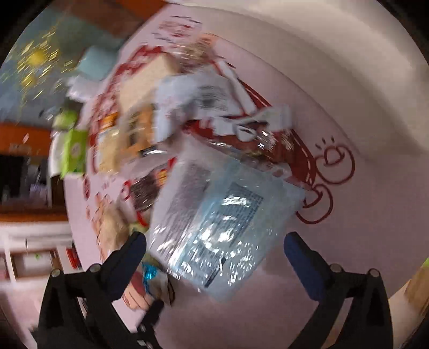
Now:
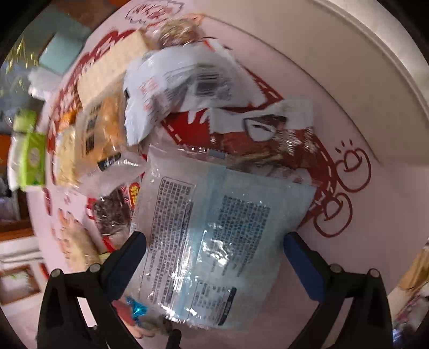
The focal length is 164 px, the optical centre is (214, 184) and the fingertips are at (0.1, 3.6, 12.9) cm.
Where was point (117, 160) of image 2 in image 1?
[152, 150]
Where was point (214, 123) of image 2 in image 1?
[216, 128]
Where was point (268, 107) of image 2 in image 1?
[257, 114]
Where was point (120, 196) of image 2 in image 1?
[153, 178]
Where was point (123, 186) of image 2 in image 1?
[155, 170]
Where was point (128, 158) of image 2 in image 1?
[160, 148]
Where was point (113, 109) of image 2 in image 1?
[149, 116]
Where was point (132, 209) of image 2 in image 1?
[160, 189]
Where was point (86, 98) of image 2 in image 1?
[126, 105]
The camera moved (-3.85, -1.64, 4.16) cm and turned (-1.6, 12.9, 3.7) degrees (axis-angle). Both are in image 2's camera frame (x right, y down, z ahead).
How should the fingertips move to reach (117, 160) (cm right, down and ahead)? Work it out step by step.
In image 1: (152, 150)
Lens distortion: too large to triangulate
Estimated depth ≈ 11.1 cm
Right of the camera ≈ -7.6 cm
Down from the camera ≈ -1.9 cm
From the fingertips = (right, down, depth) - fingertips = (-7.6, -1.9, 11.1) - (0.1, 3.6, 12.9) = (-7.7, -5.5, -1.8) cm
Would closing now pinch that exact spot? no
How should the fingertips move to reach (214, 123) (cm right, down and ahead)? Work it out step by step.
In image 1: (216, 128)
Lens distortion: small
With the camera's turn undone = (216, 128) rotated by (1.6, -12.9, -3.7) degrees = (174, 123)
Shift in x = 174 - 214 = -40 px
Pixels from centre = 174 - 214 = -40 px
Depth = (focal length * move right - pixels from centre * move ahead) / shift = (164 * (-3.85) - (-40) * 4.16) / (-40) = (-631.4 - (-166.4)) / (-40) = -465 / (-40) = 11.6 cm
Right of the camera ≈ -0.1 cm
Down from the camera ≈ -4.6 cm
From the fingertips = (right, down, depth) - fingertips = (-0.1, -4.6, 11.6) - (0.1, 3.6, 12.9) = (-0.2, -8.2, -1.3) cm
Would closing now pinch that exact spot? no
